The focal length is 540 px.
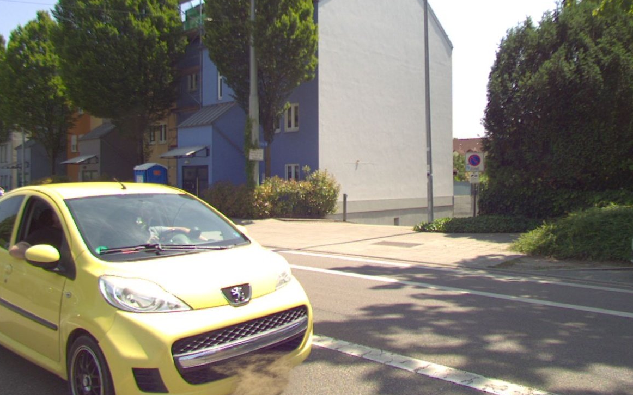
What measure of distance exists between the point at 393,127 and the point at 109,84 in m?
14.3

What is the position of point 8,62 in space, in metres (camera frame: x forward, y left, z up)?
(34.86, 19.58, 8.39)

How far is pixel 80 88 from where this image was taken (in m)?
26.4

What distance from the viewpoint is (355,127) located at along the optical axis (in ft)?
83.4

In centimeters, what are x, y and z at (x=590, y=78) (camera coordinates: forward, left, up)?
(1372, -709, 301)

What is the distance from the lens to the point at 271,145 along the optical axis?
74.3 ft

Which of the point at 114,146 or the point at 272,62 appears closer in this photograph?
the point at 272,62

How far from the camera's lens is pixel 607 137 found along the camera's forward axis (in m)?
13.8

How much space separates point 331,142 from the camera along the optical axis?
953 inches

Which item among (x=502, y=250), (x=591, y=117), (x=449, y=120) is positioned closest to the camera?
(x=502, y=250)

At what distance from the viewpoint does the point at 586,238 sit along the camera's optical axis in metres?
10.7

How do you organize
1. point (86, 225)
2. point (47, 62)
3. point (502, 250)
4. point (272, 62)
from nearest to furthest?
point (86, 225) → point (502, 250) → point (272, 62) → point (47, 62)

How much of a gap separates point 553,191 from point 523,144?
5.08 feet

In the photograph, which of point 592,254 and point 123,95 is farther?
point 123,95

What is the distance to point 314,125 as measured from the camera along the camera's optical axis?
77.9ft

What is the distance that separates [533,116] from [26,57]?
31.8 metres

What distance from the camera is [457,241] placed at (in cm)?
1341

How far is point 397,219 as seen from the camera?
2799 cm

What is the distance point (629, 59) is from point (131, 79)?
21193 millimetres

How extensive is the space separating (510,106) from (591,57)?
7.72 feet

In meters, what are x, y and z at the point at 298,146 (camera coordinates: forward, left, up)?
(24.48, 0.80, 2.27)

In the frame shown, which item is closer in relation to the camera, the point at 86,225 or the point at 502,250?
the point at 86,225

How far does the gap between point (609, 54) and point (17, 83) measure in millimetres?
32930
